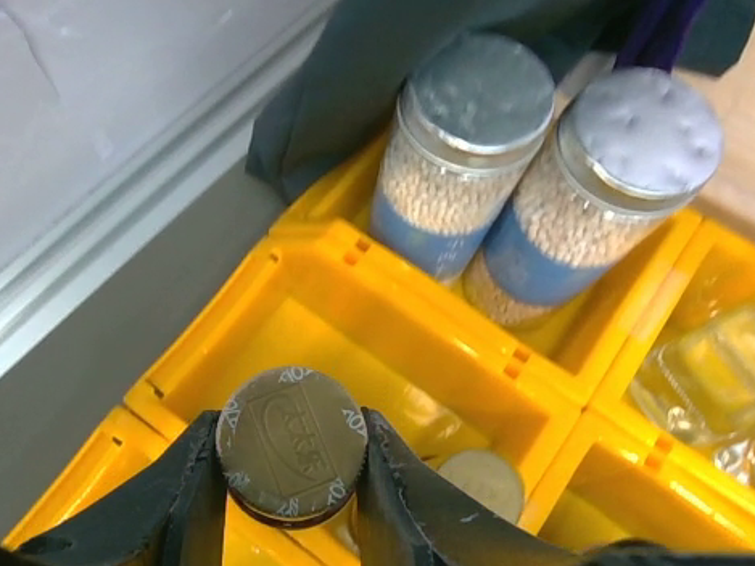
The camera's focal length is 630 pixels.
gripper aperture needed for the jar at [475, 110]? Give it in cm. 5.7 cm.
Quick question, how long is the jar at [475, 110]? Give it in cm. 10.0 cm.
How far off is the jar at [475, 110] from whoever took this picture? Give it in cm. 23.1 cm.
